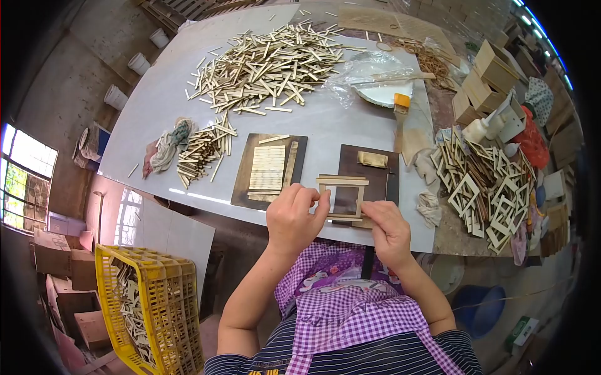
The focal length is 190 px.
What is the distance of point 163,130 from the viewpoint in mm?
562

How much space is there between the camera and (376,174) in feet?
1.340

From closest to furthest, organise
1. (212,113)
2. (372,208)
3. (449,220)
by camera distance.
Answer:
(372,208), (449,220), (212,113)

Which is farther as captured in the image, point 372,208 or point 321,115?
point 321,115

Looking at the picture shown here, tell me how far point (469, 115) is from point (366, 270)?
0.537 metres

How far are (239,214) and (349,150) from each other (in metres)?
0.299

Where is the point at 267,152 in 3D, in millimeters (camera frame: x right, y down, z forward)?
(-68, -97, 464)

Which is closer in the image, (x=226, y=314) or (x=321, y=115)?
(x=226, y=314)

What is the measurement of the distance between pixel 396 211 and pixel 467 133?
0.386 m

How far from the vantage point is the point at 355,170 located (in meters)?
0.419

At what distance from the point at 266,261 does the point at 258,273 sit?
2.8 centimetres

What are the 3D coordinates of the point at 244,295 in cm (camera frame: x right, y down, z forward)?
(-8.9, 18.3, 29.8)

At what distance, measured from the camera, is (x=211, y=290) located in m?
1.041

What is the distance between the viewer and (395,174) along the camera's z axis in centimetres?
39.8

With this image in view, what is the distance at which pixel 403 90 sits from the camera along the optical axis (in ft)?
1.350

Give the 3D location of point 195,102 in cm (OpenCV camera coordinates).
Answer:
(-35.7, -32.0, 57.1)

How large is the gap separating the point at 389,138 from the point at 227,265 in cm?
107.2

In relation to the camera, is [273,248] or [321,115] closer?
[273,248]

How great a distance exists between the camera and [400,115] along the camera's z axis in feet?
1.272

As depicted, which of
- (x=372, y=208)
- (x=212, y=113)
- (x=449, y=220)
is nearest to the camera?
(x=372, y=208)

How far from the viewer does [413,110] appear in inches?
17.39

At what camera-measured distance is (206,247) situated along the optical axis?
67.7cm

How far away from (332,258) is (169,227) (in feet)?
2.315
